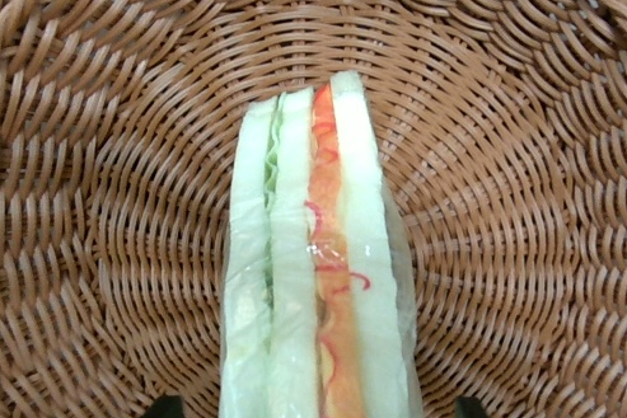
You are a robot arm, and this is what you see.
How much should the end effector move right or left, up or down, and forward or back to get to the reddish-brown wicker basket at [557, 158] in cm? Roughly is fine. Format: JSON Use signs: + is right and down and forward.
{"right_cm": 10, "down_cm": -8, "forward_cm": 6}
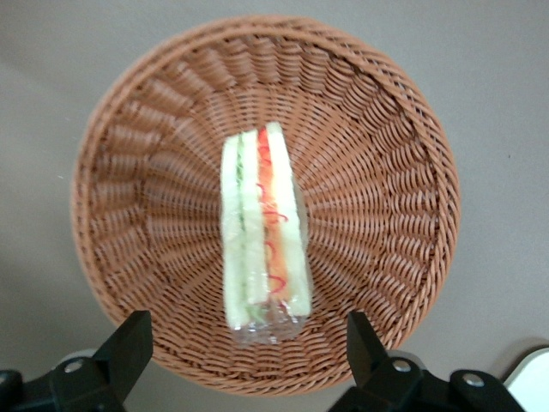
How much should the end effector move right or left, up or down, and forward or back to get to the reddish-brown wicker basket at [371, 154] in cm? Roughly is fine. Format: JSON Count right and down and forward as positive.
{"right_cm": 9, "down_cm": -8, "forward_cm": 13}
